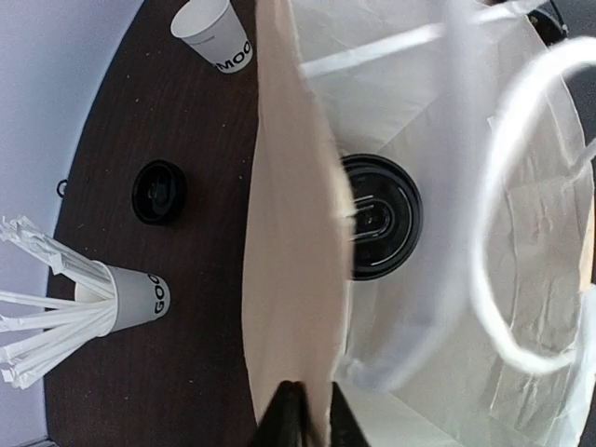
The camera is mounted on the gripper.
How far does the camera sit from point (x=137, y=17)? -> about 540 millimetres
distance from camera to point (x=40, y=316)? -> about 253 millimetres
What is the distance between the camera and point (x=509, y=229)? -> about 266 millimetres
